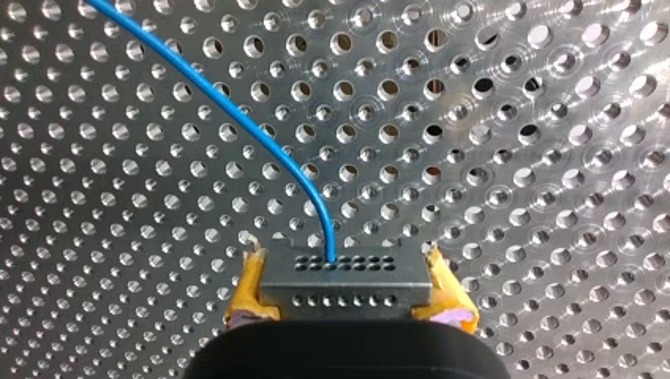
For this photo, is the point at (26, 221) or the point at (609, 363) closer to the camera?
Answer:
the point at (609, 363)
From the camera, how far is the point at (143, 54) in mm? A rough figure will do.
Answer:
230 millimeters
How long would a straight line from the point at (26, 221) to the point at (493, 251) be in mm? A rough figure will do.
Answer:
275 millimeters
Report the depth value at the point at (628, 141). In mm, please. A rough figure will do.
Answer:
198 millimeters
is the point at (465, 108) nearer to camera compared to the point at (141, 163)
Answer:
yes
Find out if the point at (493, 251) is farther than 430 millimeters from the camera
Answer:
no
